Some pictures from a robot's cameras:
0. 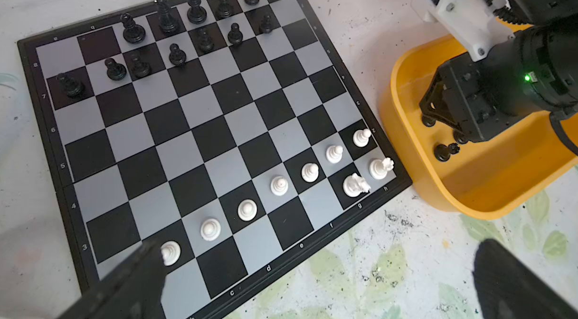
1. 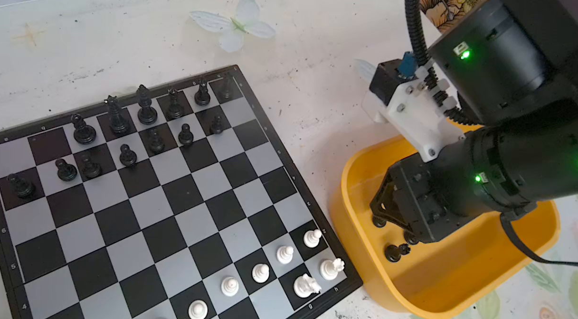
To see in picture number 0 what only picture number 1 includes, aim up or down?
Up.
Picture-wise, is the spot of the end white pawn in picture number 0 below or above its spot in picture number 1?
Above.
